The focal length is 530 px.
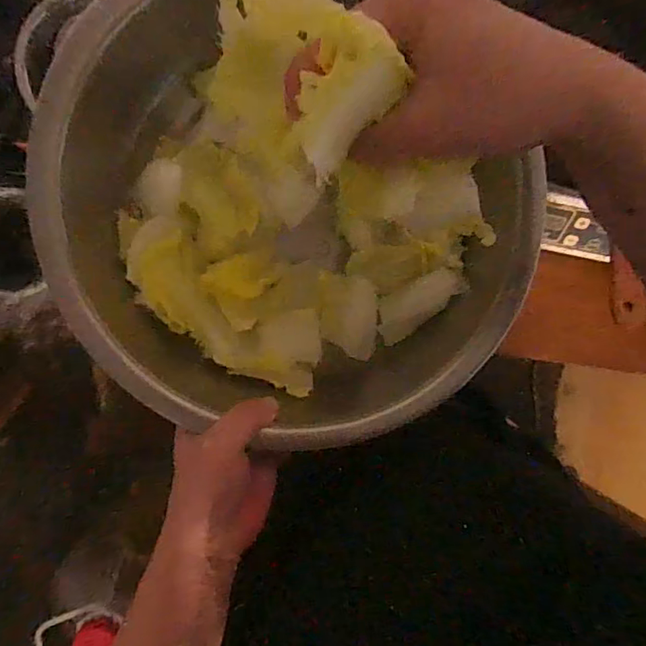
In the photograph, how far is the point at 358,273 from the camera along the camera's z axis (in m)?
0.43

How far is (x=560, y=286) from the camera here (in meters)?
0.78

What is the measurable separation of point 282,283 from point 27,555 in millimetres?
1564

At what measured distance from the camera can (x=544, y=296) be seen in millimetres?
816

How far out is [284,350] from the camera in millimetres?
423

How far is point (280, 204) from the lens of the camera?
1.359 ft

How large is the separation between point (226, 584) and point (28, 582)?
1.53 meters

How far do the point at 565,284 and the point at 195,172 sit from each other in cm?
59.3

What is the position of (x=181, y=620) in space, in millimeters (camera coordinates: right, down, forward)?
(-90, 188, 344)

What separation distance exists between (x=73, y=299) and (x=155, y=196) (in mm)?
110

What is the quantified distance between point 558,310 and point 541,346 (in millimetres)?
69

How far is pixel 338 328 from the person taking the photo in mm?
431

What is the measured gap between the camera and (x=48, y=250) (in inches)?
12.98

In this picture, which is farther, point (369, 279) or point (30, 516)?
point (30, 516)

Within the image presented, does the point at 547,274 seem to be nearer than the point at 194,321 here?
No

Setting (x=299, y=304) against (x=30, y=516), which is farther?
(x=30, y=516)

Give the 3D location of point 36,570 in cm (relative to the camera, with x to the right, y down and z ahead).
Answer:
(-83.4, 71.7, 157.1)

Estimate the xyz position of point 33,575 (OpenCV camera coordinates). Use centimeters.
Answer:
(-83.4, 72.5, 155.7)

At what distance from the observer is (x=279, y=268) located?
422 mm

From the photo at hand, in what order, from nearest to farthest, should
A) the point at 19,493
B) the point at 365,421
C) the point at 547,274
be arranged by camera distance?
the point at 365,421 → the point at 547,274 → the point at 19,493

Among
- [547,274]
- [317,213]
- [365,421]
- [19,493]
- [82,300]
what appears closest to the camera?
[82,300]

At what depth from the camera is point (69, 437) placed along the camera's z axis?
1.41 m
